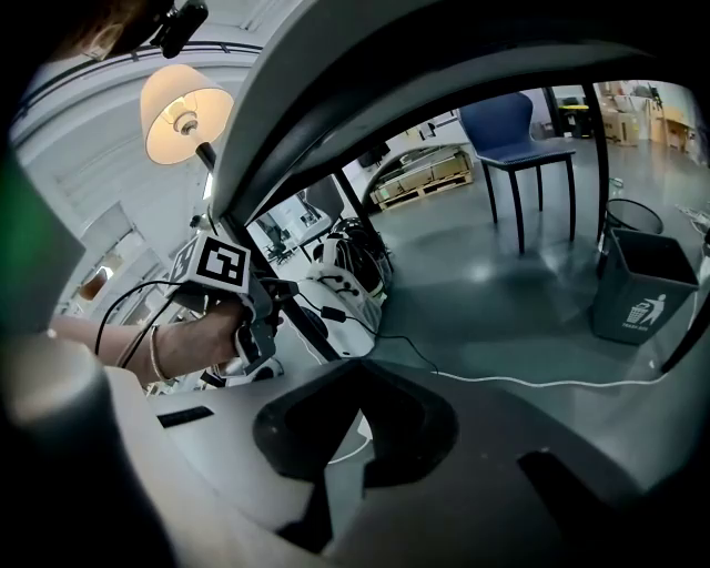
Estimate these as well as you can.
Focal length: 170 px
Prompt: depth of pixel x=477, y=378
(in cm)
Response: That's 41.6 cm.

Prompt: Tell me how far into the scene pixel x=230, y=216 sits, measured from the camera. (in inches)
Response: Estimated at 11.8 in.

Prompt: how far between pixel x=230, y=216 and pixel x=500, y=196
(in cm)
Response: It's about 165.4 cm.

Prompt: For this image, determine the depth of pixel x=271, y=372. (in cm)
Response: 73.3 cm.

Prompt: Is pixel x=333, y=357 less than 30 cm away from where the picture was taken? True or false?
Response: false

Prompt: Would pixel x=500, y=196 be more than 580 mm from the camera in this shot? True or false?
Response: true

